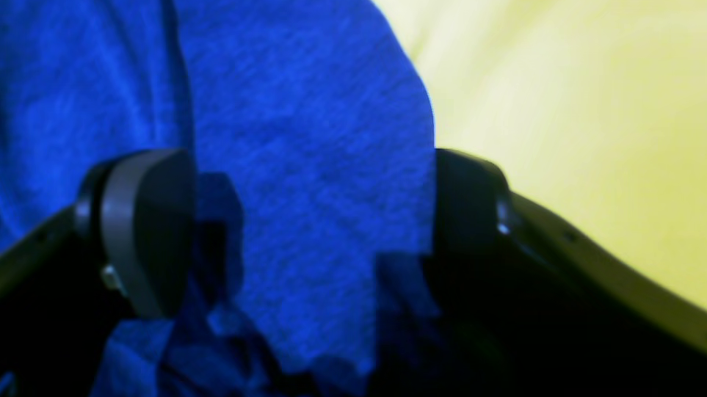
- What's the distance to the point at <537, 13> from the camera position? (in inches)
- About 4.3 inches.
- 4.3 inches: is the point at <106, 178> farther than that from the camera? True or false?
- False.
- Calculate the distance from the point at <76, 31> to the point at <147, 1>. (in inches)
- About 0.9 inches.
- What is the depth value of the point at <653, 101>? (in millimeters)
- About 105 millimeters.
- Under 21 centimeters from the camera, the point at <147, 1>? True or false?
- True.
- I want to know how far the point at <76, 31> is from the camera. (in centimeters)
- About 10.4 centimeters.
